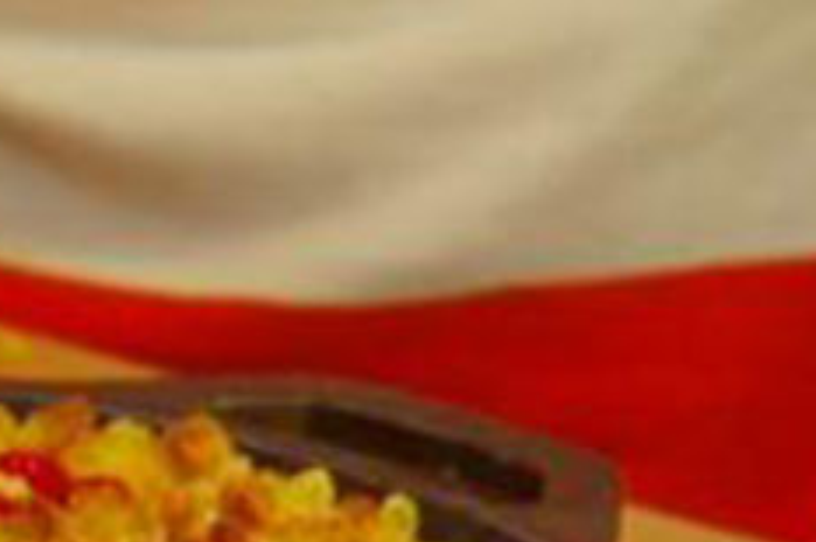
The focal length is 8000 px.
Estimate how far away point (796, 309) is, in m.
1.566
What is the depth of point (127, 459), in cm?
128.1
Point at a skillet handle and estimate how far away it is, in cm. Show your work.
Pixel: (443, 456)
Edge pixels: (215, 386), (618, 515)
Size in the image = sqrt((618 - 215)^2 + (515 - 386)^2) = 423 px
Actual size: about 7.0 cm
Distance from the camera = focal length * actual size / size in the image = 8000 * 7.0 / 423 = 132.4 cm
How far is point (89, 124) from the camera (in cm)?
157.8
